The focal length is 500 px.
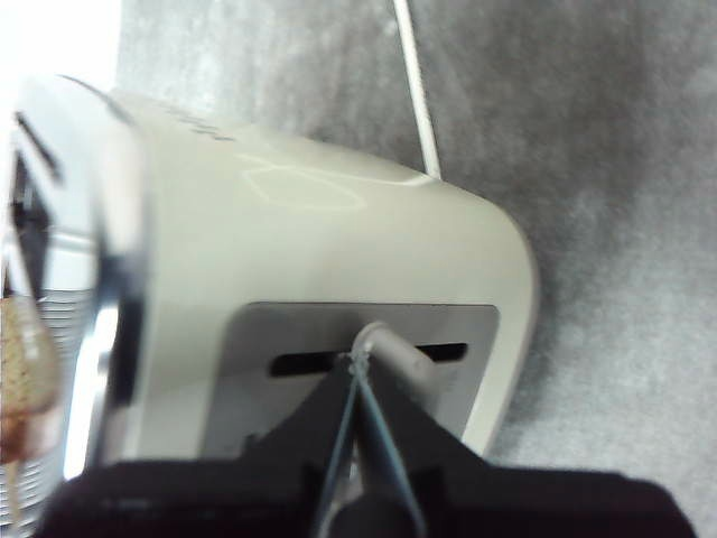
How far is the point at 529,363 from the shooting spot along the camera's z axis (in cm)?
22.1

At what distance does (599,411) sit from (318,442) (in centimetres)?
15.1

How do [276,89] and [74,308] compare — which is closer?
[74,308]

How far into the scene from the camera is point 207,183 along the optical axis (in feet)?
0.392

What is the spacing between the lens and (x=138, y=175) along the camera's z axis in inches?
4.35

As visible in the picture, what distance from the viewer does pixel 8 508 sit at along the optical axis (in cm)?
13.9

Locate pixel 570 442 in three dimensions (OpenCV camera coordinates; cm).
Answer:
(8.3, 7.1, 20.6)

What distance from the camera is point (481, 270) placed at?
0.176m

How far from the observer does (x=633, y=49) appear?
0.629 feet

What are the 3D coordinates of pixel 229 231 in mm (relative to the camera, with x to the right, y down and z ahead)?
(-32, -8, 117)

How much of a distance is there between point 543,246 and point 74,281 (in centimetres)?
17.5

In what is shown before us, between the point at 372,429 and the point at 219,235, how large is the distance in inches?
2.16

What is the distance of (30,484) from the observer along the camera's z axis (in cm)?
13.8

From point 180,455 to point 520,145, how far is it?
0.603 feet

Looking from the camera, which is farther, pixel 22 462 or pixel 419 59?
pixel 419 59

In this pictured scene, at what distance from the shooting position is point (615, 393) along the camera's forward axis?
0.634 ft

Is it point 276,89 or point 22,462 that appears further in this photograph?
point 276,89

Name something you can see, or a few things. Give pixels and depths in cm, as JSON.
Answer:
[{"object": "knob", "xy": [396, 349], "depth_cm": 13.4}]
